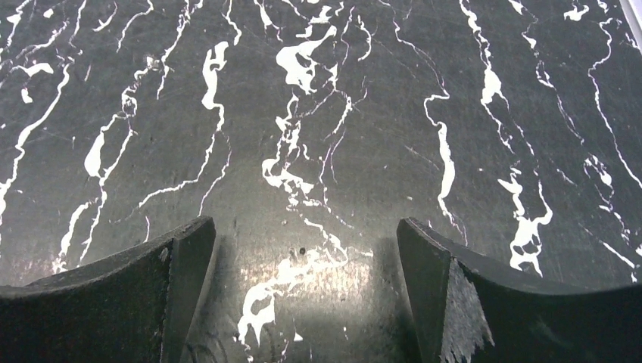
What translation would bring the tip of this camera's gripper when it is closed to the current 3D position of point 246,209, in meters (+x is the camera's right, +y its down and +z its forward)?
(-0.032, -0.004, 0.025)

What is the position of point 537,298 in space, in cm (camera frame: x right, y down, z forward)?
(3.7, 1.9, 5.5)

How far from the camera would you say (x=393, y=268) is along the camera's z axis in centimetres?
16.6

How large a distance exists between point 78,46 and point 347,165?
192 millimetres

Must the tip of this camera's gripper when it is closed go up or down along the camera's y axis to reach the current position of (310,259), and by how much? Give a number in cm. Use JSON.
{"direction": "down", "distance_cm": 2.0}

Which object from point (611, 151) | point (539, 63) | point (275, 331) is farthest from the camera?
point (539, 63)

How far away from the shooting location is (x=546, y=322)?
5.4 centimetres

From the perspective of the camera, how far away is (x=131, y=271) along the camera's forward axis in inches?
3.30

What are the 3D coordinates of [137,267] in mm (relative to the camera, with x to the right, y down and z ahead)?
(-49, 22, 87)

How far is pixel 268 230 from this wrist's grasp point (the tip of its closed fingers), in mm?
30

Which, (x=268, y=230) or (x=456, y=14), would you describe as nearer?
(x=268, y=230)

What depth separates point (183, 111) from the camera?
196 millimetres

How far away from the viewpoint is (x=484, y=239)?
0.17 m

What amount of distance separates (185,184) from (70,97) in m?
0.10

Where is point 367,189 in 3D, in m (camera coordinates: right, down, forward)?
(0.025, 0.003, 0.182)

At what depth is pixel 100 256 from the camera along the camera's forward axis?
0.532 ft

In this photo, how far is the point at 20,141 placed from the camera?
0.604 ft

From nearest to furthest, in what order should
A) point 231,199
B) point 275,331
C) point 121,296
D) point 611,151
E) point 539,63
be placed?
point 121,296 → point 275,331 → point 231,199 → point 611,151 → point 539,63

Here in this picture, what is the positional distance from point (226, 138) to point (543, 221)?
183mm

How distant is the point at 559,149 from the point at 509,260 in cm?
8.1

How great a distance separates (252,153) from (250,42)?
0.273 ft

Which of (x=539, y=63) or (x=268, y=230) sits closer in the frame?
(x=268, y=230)

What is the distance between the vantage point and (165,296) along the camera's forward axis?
0.10 m

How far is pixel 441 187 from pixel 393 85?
73 millimetres

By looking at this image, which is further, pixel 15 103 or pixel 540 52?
pixel 540 52

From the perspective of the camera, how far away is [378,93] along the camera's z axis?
0.678 ft

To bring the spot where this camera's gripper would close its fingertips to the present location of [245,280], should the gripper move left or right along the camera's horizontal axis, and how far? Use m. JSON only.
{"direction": "left", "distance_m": 0.029}
